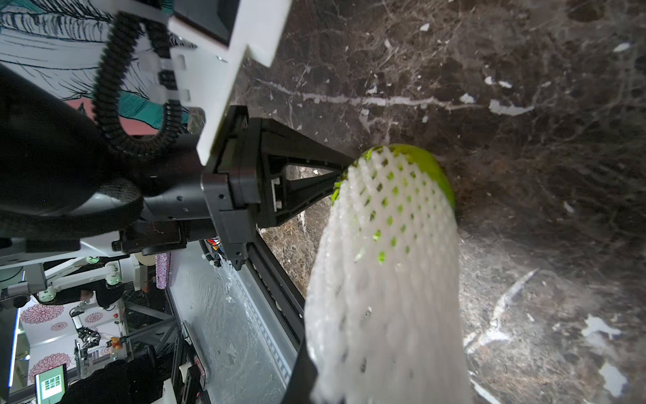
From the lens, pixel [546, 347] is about 13.0 cm away.
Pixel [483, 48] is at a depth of 14.0 cm.
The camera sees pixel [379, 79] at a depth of 19.0 cm.
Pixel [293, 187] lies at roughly 19.1 cm from the camera.
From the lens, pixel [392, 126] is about 18.5 cm away.
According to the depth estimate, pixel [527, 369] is 13.7 cm from the camera.
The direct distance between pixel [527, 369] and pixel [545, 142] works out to 12.6 cm.
